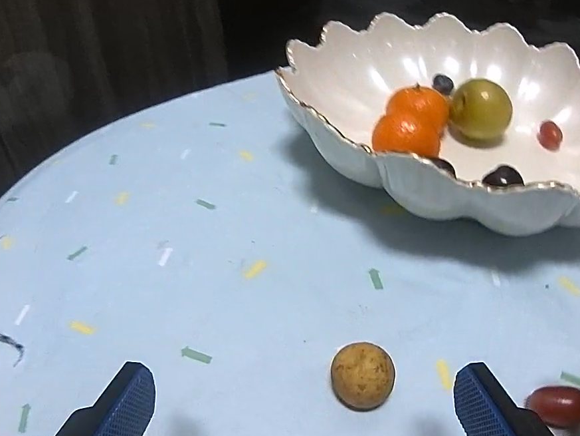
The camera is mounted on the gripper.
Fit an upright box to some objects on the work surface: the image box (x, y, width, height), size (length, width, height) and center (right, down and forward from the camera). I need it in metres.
1. brown round longan: [330, 342, 65, 69]; [0.025, 0.022, 0.019]; [0.029, 0.064, 0.152] m

